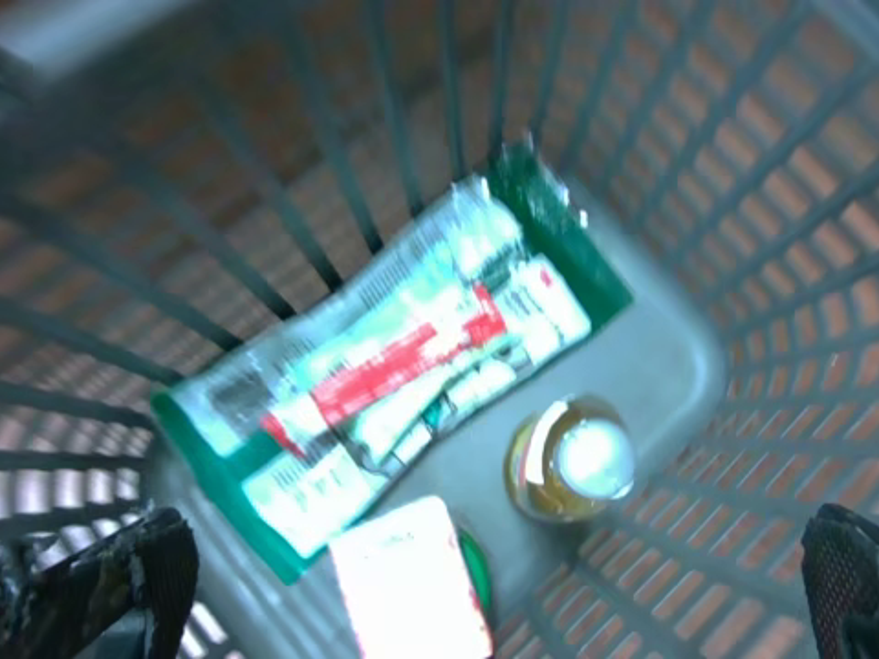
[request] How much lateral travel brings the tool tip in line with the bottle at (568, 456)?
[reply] Right by 2.6 cm.
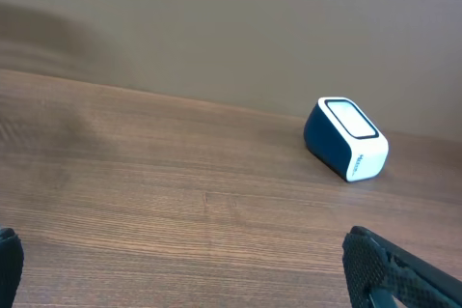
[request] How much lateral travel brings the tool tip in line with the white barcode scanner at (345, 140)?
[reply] Right by 23.3 cm.
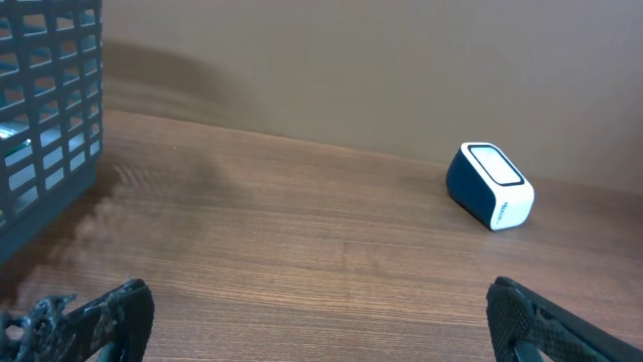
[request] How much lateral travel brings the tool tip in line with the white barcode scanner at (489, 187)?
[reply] Right by 23.3 cm.
